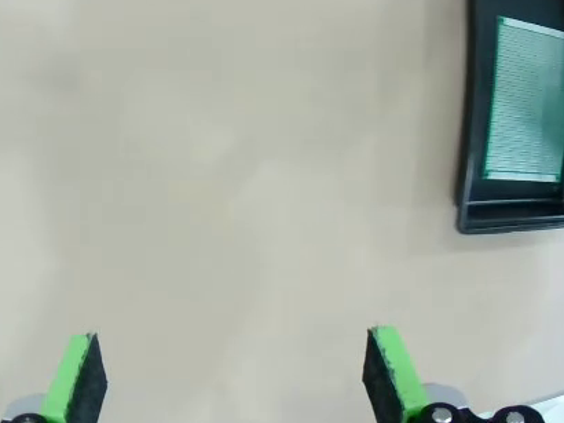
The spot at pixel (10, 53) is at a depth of 0.27 meters.
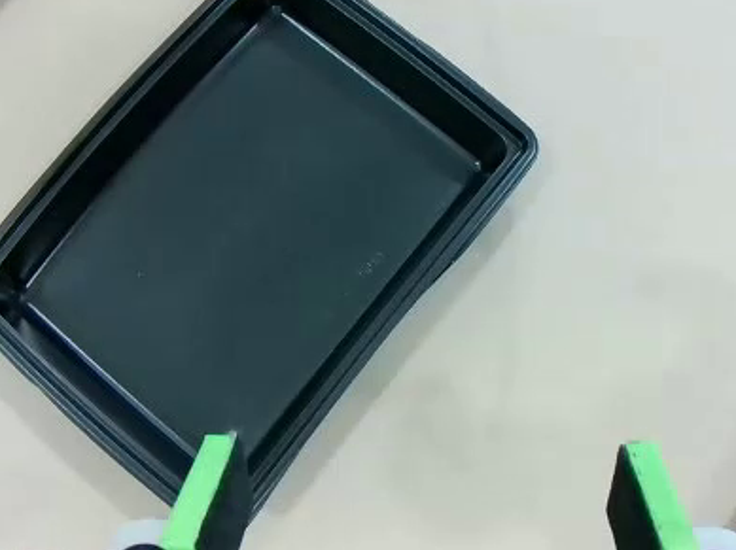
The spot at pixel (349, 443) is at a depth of 0.26 meters.
